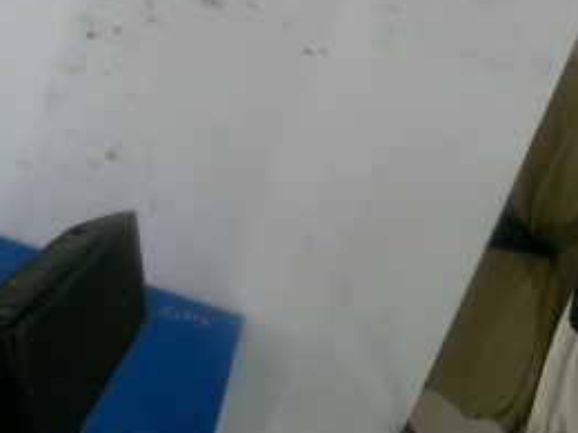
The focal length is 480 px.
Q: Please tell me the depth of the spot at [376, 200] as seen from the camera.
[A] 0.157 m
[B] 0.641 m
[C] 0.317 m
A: [C]
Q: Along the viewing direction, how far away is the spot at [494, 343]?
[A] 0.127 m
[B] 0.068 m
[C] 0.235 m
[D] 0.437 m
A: [D]
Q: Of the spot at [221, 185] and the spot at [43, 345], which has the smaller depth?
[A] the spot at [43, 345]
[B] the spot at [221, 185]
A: [A]
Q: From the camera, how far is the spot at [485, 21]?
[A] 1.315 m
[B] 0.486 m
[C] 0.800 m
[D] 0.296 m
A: [D]
